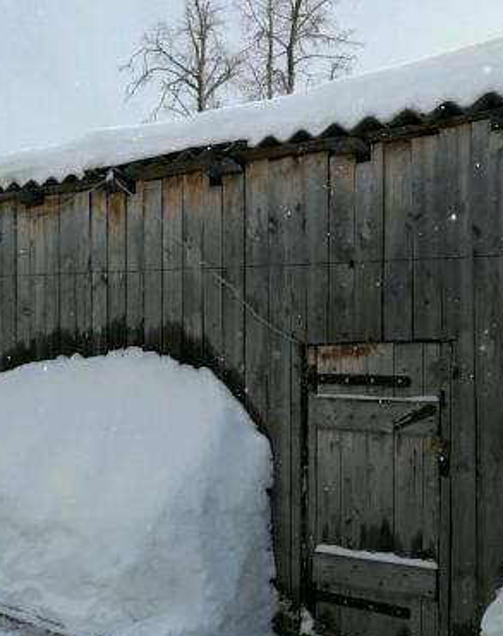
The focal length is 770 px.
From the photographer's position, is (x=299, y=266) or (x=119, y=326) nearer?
(x=299, y=266)

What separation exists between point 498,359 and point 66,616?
3.69m

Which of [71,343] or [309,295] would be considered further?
[71,343]

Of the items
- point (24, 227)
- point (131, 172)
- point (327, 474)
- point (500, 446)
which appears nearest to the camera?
point (500, 446)

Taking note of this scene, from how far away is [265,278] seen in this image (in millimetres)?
6170

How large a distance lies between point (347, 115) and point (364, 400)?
6.61ft

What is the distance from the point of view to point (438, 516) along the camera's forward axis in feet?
16.9

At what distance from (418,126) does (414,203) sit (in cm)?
51

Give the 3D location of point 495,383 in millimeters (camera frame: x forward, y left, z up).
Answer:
(4929, -1574, -421)

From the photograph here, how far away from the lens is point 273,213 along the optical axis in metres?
6.15

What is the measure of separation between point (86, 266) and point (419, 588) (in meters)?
4.32

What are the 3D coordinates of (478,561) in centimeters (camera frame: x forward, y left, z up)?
(492, -147, -159)

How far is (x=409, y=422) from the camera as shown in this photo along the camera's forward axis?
5300 mm

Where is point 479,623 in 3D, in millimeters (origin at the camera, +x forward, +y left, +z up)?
(4868, -1473, -1972)

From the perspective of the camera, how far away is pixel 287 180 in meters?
6.07

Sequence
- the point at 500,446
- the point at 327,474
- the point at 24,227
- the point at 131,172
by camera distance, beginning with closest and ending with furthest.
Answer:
the point at 500,446 < the point at 327,474 < the point at 131,172 < the point at 24,227

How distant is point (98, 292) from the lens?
743 centimetres

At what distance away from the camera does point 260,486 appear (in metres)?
5.99

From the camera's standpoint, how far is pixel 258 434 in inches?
242

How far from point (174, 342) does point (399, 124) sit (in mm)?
2762

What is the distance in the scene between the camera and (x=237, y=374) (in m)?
6.33

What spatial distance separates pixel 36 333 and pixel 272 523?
135 inches

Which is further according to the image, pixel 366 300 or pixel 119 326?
pixel 119 326
